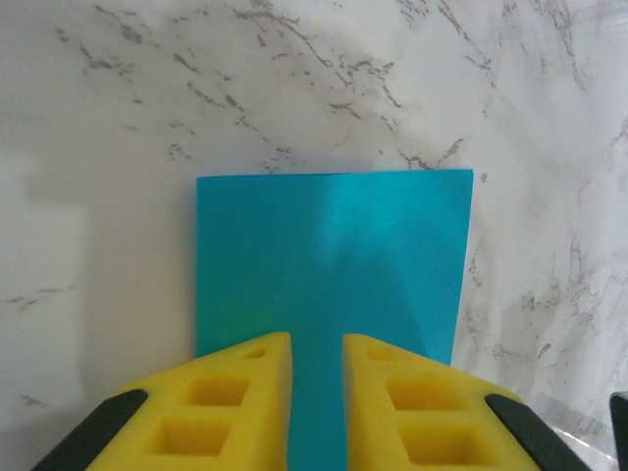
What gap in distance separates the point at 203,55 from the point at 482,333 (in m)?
0.146

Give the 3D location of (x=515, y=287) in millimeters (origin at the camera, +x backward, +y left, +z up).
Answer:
(-170, -90, -24)

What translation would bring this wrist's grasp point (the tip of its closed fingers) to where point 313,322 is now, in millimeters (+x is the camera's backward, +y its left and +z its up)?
(-1, 1, 8)

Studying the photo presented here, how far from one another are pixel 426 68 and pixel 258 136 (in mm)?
57

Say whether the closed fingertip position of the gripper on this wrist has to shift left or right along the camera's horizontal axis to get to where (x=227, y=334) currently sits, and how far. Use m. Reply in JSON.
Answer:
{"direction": "left", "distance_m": 0.019}

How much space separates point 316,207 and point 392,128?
0.032 metres

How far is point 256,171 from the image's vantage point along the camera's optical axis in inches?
3.15

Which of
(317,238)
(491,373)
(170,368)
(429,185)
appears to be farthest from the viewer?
(491,373)

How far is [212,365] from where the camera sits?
0.237 ft

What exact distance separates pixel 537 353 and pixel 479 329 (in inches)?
2.93

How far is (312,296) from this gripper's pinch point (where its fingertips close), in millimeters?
14

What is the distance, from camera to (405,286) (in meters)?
0.117

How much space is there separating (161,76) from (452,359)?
13.6 centimetres

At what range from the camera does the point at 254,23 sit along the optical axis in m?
0.074

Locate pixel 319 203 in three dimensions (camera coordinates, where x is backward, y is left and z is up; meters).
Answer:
(-0.090, -0.002, 0.007)

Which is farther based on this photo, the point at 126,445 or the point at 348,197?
the point at 348,197

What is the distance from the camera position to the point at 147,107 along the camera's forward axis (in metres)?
0.065

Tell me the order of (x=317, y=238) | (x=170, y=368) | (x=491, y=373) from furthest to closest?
1. (x=491, y=373)
2. (x=317, y=238)
3. (x=170, y=368)

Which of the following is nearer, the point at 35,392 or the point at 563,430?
the point at 35,392

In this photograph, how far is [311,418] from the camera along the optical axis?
0.335 feet

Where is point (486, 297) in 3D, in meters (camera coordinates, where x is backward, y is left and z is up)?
(-0.154, -0.070, -0.026)

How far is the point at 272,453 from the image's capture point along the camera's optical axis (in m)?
0.068

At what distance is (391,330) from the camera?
0.116 m

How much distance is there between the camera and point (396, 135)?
104mm

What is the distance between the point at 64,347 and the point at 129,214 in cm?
2.5

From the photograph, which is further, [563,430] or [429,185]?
[563,430]

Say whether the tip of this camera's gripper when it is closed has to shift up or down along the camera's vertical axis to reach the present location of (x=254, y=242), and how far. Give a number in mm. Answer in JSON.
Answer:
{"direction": "up", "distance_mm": 28}
